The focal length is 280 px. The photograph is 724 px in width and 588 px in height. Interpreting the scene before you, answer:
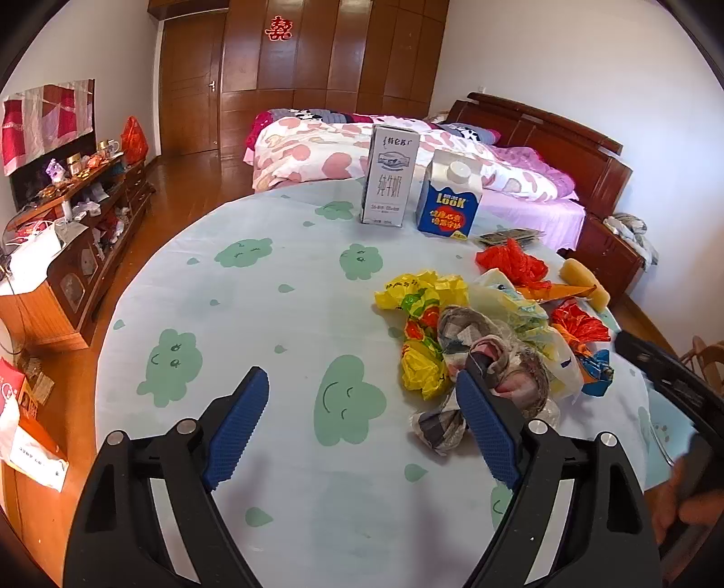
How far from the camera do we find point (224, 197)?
1855mm

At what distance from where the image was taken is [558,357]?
0.491ft

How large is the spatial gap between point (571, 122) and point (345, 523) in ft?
8.526

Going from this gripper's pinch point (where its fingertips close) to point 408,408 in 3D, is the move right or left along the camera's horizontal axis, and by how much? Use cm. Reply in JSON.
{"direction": "right", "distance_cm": 3.0}

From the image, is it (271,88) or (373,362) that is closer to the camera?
(373,362)

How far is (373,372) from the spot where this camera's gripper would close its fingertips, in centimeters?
6.1

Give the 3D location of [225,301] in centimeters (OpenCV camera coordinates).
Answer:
(-11.4, 0.4, 21.2)

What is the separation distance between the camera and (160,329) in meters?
0.176

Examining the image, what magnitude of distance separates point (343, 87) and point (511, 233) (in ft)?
10.666

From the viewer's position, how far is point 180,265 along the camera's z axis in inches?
9.26

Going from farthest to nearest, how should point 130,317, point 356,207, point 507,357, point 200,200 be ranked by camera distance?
point 200,200, point 356,207, point 130,317, point 507,357

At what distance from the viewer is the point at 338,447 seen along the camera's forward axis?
0.468 ft

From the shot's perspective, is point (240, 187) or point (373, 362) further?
point (240, 187)

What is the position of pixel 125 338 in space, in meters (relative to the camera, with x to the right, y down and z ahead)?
(-0.188, 0.032, 0.160)

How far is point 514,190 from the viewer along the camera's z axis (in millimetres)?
1127

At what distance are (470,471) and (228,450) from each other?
13.8cm

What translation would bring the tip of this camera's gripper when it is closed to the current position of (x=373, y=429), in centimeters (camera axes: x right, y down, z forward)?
(0.7, 4.4, 2.5)

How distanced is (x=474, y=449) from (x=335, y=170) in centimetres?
85.7

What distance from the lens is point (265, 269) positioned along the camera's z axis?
252mm

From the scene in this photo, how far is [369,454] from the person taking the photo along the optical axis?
142 millimetres

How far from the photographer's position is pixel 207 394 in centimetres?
14.9

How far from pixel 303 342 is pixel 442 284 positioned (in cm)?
11.1

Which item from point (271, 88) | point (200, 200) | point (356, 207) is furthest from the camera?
point (271, 88)

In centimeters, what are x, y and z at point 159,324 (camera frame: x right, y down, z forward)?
(-16.1, 2.1, 17.9)

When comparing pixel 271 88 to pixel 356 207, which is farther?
pixel 271 88

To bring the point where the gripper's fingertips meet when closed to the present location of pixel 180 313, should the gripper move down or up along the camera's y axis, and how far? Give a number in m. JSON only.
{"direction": "up", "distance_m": 0.022}

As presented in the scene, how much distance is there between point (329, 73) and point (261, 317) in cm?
338.0
